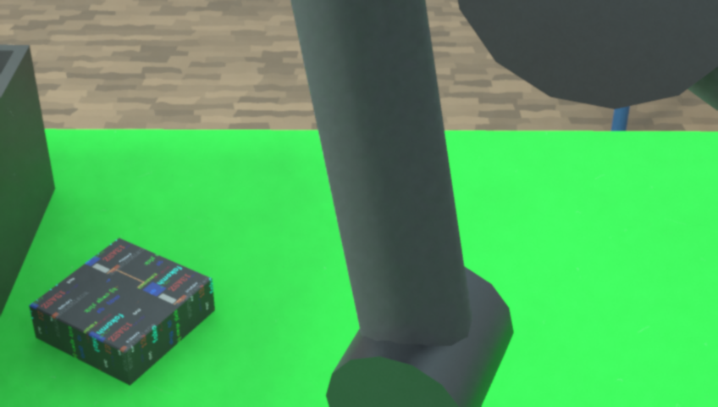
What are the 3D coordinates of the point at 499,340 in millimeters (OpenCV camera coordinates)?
(57, 55, 479)

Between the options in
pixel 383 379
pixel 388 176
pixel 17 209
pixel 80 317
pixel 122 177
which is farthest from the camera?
pixel 122 177

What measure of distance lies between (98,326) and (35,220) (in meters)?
0.154

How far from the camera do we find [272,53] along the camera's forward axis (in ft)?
8.216

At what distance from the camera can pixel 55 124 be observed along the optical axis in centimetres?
227.5

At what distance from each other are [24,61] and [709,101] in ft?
2.053

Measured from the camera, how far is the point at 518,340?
29.50 inches

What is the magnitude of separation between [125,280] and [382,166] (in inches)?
15.08

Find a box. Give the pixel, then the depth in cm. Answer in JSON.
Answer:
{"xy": [123, 309], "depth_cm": 72.9}

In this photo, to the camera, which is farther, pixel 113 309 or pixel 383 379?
pixel 113 309

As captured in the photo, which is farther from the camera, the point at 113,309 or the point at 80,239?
the point at 80,239

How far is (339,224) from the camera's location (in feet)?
1.427

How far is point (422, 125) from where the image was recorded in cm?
40.6

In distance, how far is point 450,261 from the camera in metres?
0.439

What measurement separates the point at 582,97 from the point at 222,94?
2.164m

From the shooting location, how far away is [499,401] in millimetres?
706

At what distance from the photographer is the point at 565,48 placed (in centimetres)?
23.1

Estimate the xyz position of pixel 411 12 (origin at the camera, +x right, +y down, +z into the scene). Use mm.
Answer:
(17, -62, 387)
